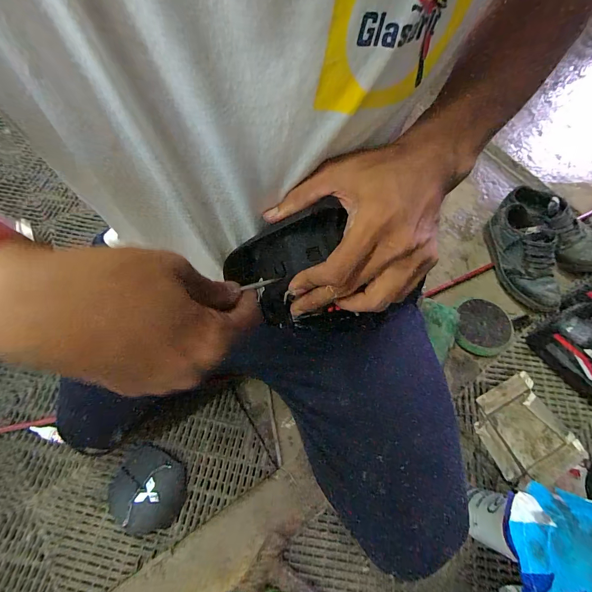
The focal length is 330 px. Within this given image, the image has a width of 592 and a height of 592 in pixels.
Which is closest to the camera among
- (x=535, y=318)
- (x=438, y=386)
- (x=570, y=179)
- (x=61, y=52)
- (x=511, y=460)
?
(x=61, y=52)

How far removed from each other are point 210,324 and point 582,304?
799 millimetres

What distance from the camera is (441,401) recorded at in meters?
0.37

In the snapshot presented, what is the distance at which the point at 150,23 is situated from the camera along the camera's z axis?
16.0cm

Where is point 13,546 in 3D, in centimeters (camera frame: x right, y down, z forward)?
(-48.9, 43.4, 56.4)

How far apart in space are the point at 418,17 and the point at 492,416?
72.5cm

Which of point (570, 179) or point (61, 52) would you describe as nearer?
point (61, 52)

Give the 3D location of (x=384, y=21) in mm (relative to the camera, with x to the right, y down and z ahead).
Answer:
(46, -144, 172)

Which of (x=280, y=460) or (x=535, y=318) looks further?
(x=535, y=318)

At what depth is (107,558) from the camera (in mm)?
564

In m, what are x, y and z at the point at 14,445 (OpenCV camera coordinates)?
(-0.540, 0.287, 0.625)

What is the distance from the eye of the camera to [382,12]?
168mm

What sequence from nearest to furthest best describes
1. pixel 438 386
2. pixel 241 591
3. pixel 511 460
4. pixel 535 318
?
pixel 438 386 < pixel 241 591 < pixel 511 460 < pixel 535 318

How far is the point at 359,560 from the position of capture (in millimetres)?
568

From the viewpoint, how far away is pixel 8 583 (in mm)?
545

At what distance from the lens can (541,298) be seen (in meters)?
0.76

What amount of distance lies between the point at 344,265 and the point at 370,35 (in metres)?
0.13

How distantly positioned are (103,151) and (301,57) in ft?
0.46

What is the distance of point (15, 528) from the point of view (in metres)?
0.57

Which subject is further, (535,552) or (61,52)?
(535,552)

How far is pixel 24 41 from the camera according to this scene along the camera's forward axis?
0.16m

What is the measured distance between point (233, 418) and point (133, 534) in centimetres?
25.3

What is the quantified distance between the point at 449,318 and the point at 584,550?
1.375ft
